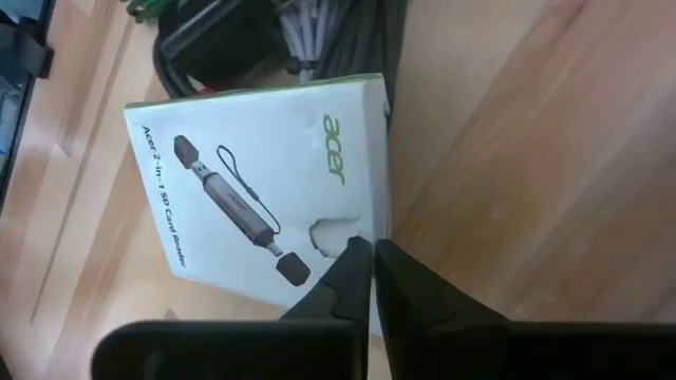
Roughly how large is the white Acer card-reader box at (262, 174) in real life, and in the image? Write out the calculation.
Real size: about 8.3 cm
Opposite edges: (252, 91), (279, 304)
Apparent size = sqrt((279 - 252)^2 + (304 - 91)^2) = 215 px
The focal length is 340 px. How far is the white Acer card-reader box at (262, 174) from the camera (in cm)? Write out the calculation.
Depth = focal length * real size / apparent size = 340 * 8.3 / 215 = 13.1 cm
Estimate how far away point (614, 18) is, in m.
0.107
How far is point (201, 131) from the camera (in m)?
0.128
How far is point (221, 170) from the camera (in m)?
0.131
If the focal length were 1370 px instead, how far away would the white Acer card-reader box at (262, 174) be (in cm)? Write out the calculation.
Depth = focal length * real size / apparent size = 1370 * 8.3 / 215 = 52.9 cm
